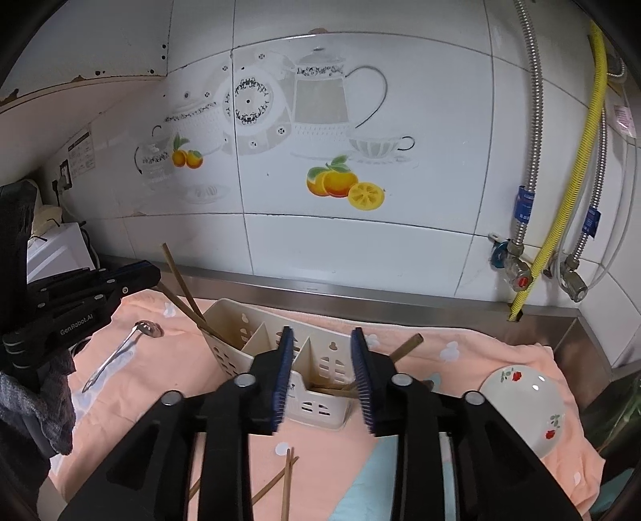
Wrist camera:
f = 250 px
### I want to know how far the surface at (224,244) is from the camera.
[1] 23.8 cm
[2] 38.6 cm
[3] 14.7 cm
[2]

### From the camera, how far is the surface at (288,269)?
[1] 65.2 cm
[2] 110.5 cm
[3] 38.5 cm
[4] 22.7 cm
[3]

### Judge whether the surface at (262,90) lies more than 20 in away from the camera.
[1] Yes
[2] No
[2]

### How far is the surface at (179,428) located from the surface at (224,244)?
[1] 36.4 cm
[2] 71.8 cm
[1]

